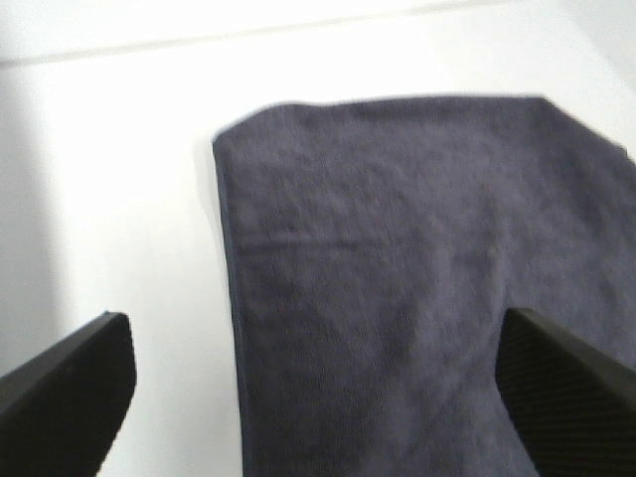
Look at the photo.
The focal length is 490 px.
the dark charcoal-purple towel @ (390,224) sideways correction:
right 5.3 cm
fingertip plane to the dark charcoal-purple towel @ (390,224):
20.8 cm
